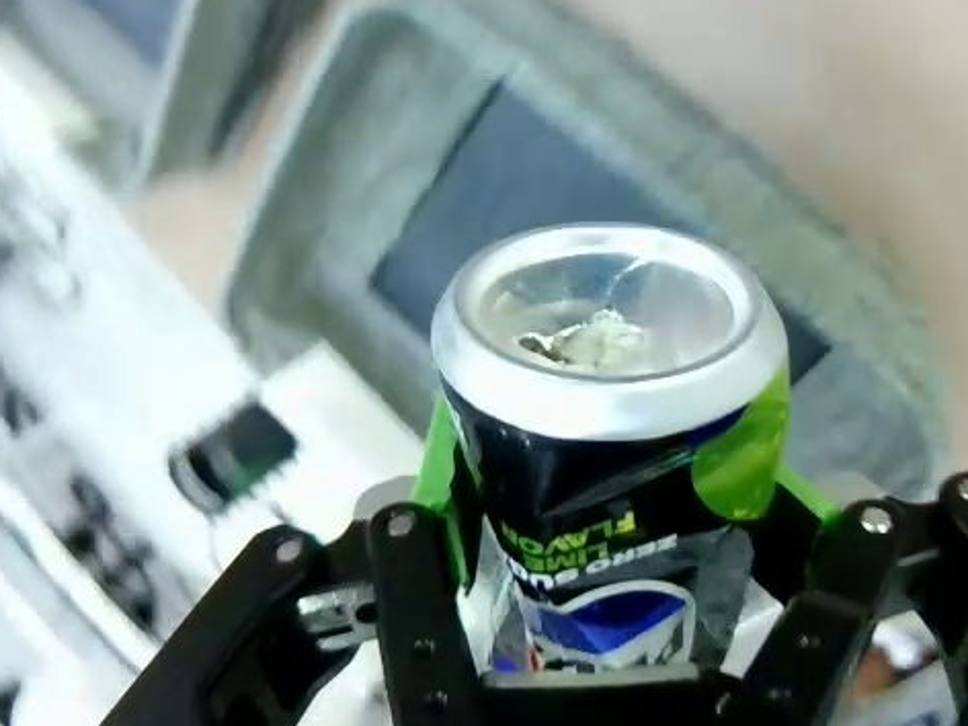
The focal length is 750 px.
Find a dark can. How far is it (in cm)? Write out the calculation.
Location: (610, 355)
Opposite edges: (466, 454), (783, 437)
Span in the image = sqrt((783 - 466)^2 + (454 - 437)^2) = 317 px
Actual span ≈ 4.8 cm
Distance from the camera = focal length * actual span / span in the image = 750 * 4.8 / 317 = 11.4 cm
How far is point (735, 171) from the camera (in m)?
0.297
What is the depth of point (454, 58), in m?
0.328
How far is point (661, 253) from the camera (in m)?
0.121
